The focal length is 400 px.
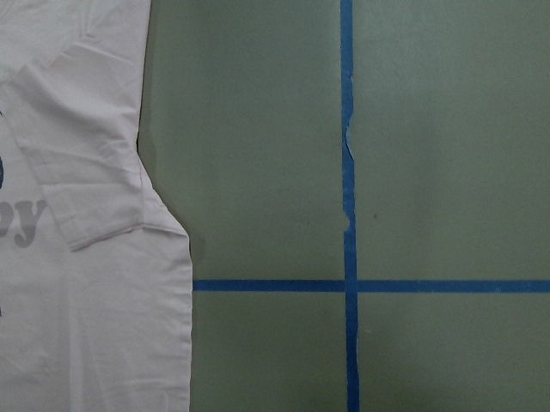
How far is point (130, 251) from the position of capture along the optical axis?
35.4 centimetres

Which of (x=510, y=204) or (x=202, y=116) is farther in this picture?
(x=202, y=116)

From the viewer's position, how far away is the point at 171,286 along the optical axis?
0.347 m

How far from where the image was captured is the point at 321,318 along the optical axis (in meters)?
0.327

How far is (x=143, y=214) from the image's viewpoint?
13.66 inches

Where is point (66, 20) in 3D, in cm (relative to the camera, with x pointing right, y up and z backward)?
(-19.9, 17.6, -37.6)

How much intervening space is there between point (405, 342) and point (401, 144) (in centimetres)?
15.9

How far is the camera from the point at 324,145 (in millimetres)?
333

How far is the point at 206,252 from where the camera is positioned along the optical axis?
1.131 ft

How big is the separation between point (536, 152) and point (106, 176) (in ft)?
1.178

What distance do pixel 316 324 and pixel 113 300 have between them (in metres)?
0.182

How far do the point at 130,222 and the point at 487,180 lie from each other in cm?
30.0

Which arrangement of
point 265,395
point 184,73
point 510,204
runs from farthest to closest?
point 184,73, point 265,395, point 510,204

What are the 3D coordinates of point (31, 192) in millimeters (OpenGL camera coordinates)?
(-229, 11, -372)

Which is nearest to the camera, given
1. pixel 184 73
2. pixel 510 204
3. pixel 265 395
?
pixel 510 204

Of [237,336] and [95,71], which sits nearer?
[237,336]

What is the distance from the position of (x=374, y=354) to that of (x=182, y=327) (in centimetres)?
16.3

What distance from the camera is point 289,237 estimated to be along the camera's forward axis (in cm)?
33.4

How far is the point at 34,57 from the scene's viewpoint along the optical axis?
37.9 centimetres

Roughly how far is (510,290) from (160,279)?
0.286 metres

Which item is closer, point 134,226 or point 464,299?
point 464,299

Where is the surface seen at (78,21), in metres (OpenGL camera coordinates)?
(-0.187, 0.174, -0.374)

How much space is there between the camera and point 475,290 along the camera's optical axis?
31.0 centimetres
